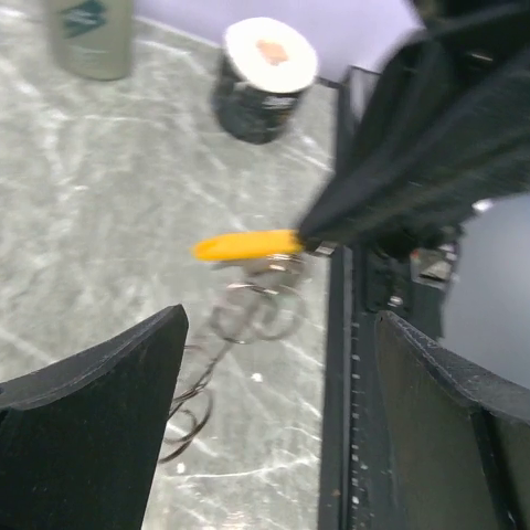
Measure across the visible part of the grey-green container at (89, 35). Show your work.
True size ≈ 8.1 cm
Edges: (51, 40), (131, 40)
Size in pixels = 131 - 51 = 80 px
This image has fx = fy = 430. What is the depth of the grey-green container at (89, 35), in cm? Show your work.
Depth = focal length × true size / size in pixels = 430 × 8.1 / 80 = 43.5 cm
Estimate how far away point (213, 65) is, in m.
0.563
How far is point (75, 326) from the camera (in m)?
0.391
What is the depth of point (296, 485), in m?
0.411
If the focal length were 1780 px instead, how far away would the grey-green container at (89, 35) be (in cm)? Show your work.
Depth = focal length × true size / size in pixels = 1780 × 8.1 / 80 = 180.2 cm
